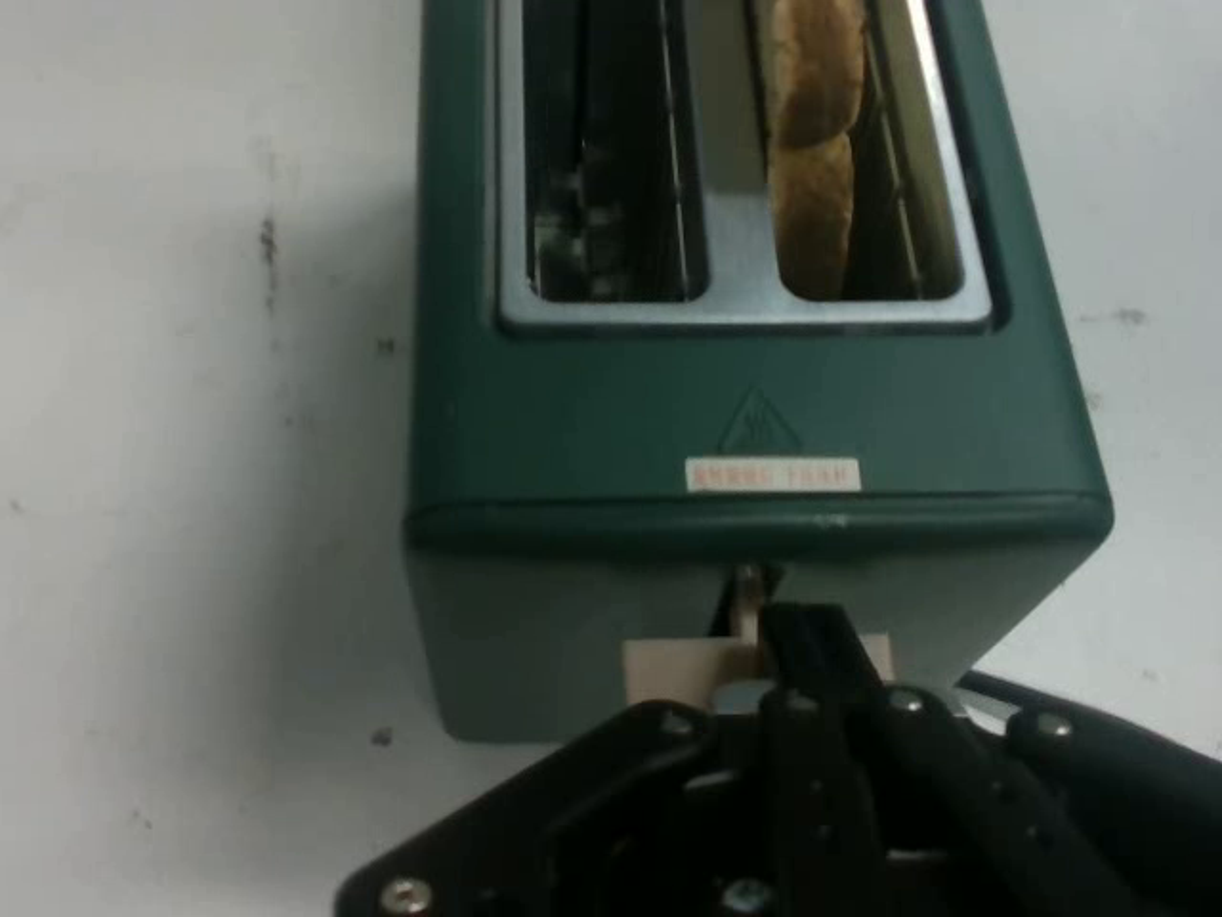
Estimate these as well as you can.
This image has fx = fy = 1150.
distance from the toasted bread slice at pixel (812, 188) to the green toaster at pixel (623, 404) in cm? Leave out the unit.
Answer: 5.9
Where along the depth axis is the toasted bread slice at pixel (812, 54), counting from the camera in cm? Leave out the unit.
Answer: 20.1
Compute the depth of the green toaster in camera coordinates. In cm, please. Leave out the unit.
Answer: 20.4
